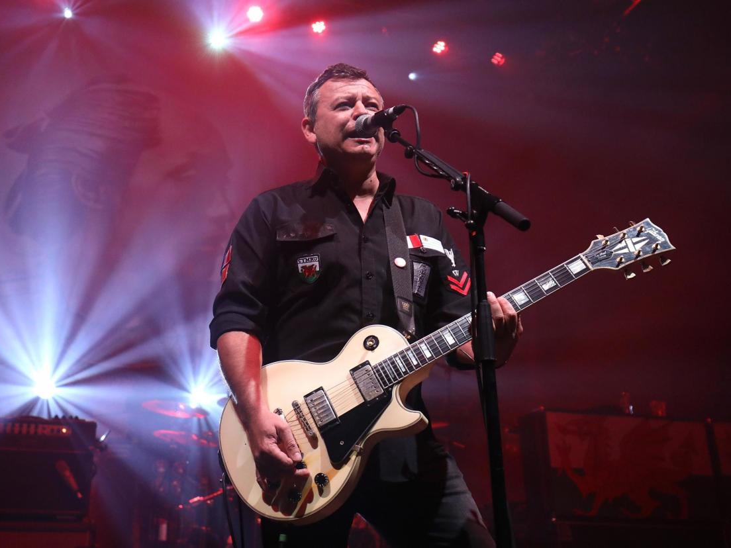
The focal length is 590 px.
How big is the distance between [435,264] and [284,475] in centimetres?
116

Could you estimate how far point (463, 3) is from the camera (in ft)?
23.3

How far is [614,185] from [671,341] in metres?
2.18

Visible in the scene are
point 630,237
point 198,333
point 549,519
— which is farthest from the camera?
point 198,333

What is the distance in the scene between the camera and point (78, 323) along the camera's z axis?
7595mm

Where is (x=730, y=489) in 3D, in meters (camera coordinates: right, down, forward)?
(3.43, 2.03, 5.47)

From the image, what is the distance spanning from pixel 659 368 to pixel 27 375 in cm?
806

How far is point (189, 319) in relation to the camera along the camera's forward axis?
856cm

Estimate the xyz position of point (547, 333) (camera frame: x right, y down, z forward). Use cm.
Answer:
(269, 87, 863)

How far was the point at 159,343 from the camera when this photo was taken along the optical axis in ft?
28.5

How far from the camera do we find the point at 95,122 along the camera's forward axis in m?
6.65

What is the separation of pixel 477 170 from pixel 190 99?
3.84 meters

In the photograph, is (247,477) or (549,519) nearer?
(247,477)

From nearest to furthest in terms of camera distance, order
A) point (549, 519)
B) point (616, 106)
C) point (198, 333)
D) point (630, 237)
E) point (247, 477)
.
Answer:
1. point (247, 477)
2. point (630, 237)
3. point (549, 519)
4. point (616, 106)
5. point (198, 333)

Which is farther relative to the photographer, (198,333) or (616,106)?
(198,333)

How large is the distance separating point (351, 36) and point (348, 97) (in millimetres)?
5218

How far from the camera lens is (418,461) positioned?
216cm

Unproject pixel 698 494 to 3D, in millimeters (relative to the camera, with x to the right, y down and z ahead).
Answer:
(3078, 2032, 5377)

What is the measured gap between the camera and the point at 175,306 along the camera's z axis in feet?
27.3

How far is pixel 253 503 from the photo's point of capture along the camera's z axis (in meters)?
2.02

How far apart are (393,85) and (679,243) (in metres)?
4.20

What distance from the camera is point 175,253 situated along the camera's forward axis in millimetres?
7635

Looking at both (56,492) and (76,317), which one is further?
(76,317)
